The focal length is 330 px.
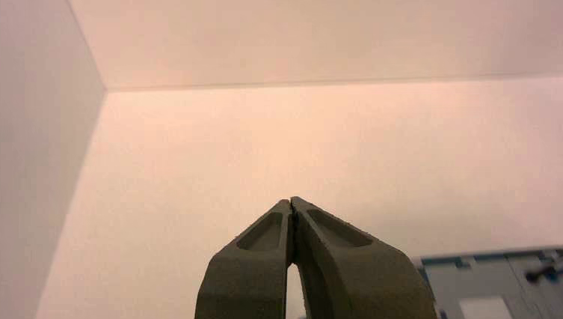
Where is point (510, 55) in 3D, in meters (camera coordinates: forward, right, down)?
(0.665, 0.462, -0.212)

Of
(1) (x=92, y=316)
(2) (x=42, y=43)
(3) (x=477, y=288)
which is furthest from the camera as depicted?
(2) (x=42, y=43)

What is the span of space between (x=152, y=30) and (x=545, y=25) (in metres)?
0.72

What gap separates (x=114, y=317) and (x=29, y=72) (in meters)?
0.34

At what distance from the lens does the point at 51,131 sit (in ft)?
1.51

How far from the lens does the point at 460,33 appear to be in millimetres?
614

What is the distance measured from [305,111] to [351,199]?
196mm

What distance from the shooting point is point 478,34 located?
2.033 feet

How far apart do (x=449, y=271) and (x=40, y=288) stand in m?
0.51

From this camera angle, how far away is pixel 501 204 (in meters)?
0.52

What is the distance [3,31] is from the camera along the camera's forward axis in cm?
37.4

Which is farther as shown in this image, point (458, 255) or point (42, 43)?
point (42, 43)

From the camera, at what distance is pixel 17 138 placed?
0.39m

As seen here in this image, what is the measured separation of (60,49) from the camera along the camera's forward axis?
48.6 centimetres

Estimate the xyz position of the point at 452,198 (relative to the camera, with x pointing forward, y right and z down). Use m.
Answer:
(0.517, 0.268, 0.062)

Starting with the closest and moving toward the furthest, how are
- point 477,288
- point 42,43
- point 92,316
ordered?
1. point 477,288
2. point 92,316
3. point 42,43

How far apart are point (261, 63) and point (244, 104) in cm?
8.7

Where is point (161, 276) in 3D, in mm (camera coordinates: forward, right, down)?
(431, -161, 158)

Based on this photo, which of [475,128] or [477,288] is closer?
[477,288]

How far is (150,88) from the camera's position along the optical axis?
636 mm

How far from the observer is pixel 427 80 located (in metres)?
0.68

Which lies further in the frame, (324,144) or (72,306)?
(324,144)

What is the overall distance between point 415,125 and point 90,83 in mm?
600
